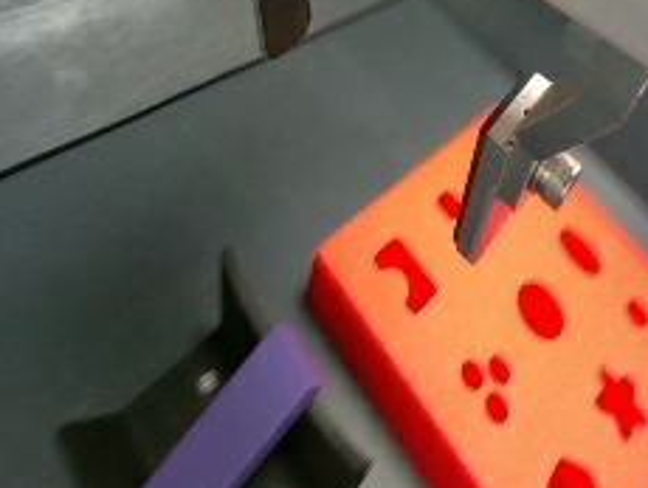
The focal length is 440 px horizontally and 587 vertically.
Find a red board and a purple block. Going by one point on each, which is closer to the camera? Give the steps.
Red board: pixel (547, 390), depth ~ 28.4 cm
Purple block: pixel (280, 379), depth ~ 22.1 cm
Comparison: 22.1 < 28.4
Answer: purple block
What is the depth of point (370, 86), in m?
0.47
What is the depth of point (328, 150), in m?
0.41
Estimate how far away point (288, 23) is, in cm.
16.3
